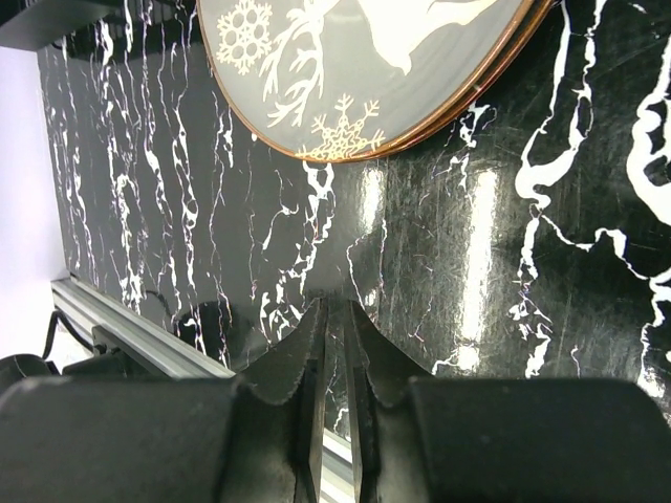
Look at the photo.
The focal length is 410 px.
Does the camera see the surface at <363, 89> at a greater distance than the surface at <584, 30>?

Yes

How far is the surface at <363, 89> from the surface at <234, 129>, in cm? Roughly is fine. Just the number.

14

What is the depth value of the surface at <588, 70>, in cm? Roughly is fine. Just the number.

15

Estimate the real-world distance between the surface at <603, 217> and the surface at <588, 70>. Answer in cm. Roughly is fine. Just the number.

6

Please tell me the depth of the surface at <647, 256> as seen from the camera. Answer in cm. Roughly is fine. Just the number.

15

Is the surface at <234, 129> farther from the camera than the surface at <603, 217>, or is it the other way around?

surface at <234, 129>

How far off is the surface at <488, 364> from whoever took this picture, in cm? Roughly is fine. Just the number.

20

